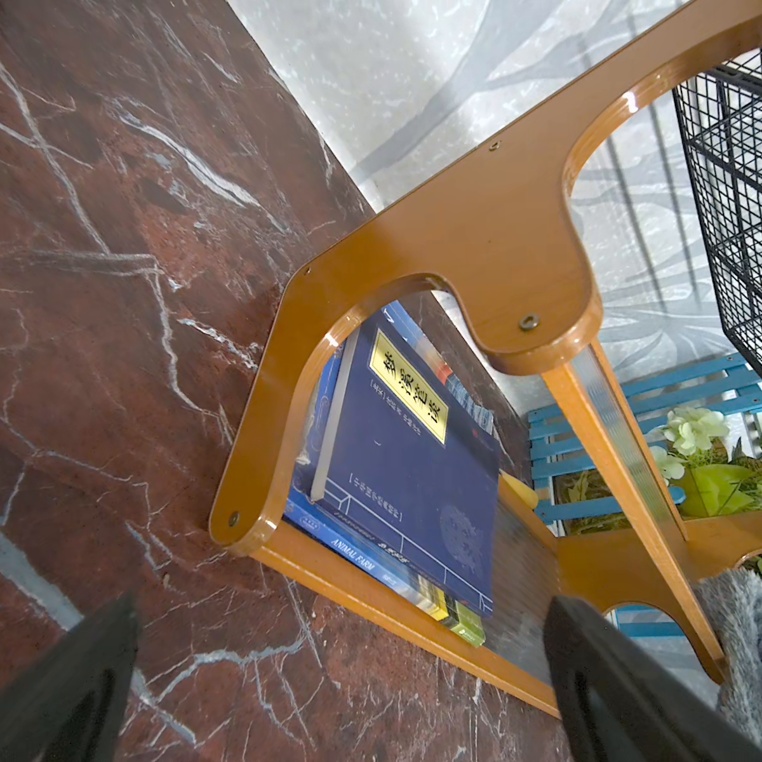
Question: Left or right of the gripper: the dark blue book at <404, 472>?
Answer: right

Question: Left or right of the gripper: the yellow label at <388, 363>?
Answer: right

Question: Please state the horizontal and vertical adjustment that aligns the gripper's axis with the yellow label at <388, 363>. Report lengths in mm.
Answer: right 30 / down 28

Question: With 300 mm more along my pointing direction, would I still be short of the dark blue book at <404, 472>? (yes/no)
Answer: no

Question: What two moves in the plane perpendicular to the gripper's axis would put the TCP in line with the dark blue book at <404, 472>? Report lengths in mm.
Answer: right 39 / down 76

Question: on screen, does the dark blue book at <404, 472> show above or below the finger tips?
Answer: above

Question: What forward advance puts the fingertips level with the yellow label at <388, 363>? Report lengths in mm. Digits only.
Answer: 187

